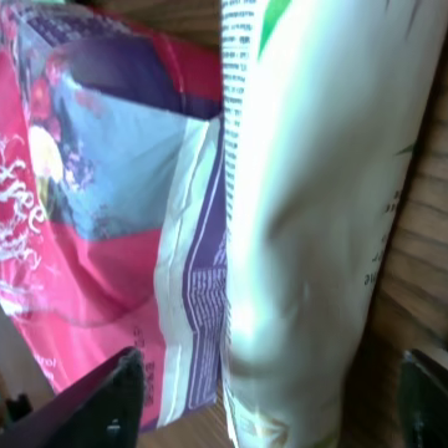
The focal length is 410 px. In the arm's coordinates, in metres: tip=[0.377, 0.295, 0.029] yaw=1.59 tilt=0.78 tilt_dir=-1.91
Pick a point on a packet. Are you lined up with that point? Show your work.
Packet: at (331, 61)
Where the gripper would land, going straight down: (268, 370)
Gap right in the image ~ 0.018 m
Gap up in the image ~ 0.066 m
Image right, in the arm's axes = (cos(yaw), sin(yaw)) = (cos(1.59), sin(1.59)) = (-0.019, 1.000)
Image up, in the arm's axes = (-sin(yaw), cos(yaw)) = (-1.000, -0.019)
Move = gap right * image right + gap up * image up = 0.018 * (-0.019, 1.000) + 0.066 * (-1.000, -0.019) = (-0.066, 0.017) m
Goal = tip + move = (0.377, 0.295) + (-0.066, 0.017) = (0.311, 0.312) m
Length of the move = sqrt((-0.066)**2 + 0.017**2) = 0.068 m
Lined up (within 0.02 m)? 0.068 >= 0.02, so no
